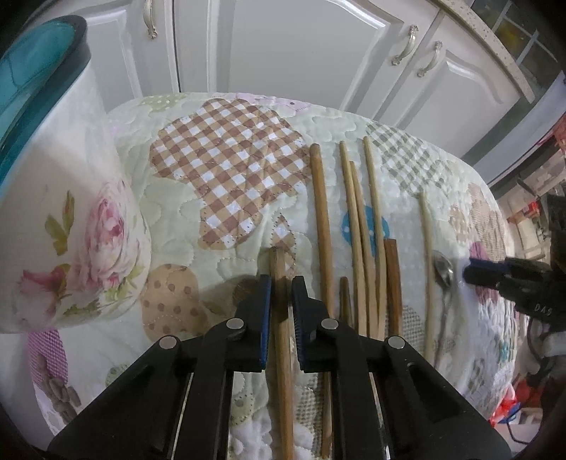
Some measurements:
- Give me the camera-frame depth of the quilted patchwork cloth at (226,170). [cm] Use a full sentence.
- From where the picture was taken, the quilted patchwork cloth at (226,170) is about 15.1 centimeters away.
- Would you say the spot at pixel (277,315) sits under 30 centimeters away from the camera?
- Yes
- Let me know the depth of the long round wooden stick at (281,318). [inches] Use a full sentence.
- The camera is separated from the long round wooden stick at (281,318) by 4.6 inches.
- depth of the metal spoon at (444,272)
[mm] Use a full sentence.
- Relative to the camera, the metal spoon at (444,272) sits at a depth of 154 millimeters.
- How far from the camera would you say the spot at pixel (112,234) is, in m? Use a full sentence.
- The spot at pixel (112,234) sits 0.065 meters from the camera.
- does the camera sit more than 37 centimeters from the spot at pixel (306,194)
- No
